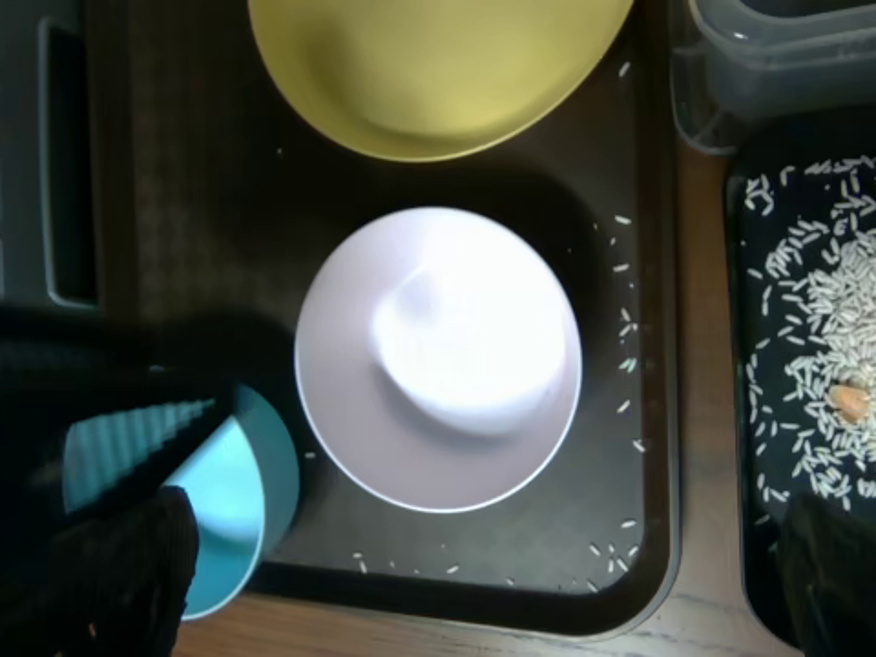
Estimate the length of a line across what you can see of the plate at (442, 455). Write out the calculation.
Real span ~ 12.5 cm
Edge pixels: (438, 208), (438, 511)
Span in pixels = 511 - 208 = 303 px
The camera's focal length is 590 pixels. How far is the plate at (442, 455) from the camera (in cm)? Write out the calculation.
Depth = focal length * real span / span in pixels = 590 * 12.5 / 303 = 24.3 cm
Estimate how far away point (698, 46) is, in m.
0.236
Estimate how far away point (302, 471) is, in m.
0.303
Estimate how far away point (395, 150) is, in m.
0.271
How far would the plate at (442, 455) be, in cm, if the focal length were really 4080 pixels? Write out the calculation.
Depth = focal length * real span / span in pixels = 4080 * 12.5 / 303 = 168.3 cm
